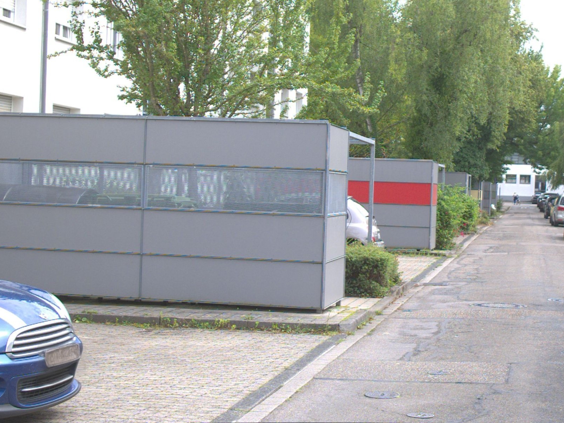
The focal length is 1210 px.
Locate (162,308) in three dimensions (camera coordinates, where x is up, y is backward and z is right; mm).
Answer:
(-1139, -14316, -1411)

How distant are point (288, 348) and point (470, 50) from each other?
3426cm

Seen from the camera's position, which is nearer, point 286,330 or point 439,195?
point 286,330

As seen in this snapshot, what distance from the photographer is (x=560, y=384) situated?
9796 millimetres

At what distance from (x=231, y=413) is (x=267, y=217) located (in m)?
6.21

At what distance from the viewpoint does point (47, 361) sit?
7.46 meters

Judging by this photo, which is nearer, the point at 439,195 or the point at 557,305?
the point at 557,305

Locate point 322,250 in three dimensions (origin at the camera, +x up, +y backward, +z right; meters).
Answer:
(-0.45, -14.26, 0.48)

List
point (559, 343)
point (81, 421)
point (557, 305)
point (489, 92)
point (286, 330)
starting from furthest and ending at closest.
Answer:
point (489, 92), point (557, 305), point (286, 330), point (559, 343), point (81, 421)

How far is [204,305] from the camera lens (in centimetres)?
1492

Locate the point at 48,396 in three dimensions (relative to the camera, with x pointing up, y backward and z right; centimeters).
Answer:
(-115, -756, -146)

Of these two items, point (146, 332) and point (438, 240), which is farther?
point (438, 240)

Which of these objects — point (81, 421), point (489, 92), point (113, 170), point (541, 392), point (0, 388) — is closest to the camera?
point (0, 388)

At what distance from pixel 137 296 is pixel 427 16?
3035 cm

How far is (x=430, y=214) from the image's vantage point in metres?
30.0

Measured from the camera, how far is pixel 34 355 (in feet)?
24.4

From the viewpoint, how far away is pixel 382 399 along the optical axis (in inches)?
357

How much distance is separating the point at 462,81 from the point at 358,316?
33107mm

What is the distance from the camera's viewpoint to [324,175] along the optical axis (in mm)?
14263

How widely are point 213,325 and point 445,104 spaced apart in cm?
3354

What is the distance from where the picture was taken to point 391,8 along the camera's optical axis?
43170mm

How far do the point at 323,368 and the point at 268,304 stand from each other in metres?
3.95

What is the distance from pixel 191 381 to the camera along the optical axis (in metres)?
9.69
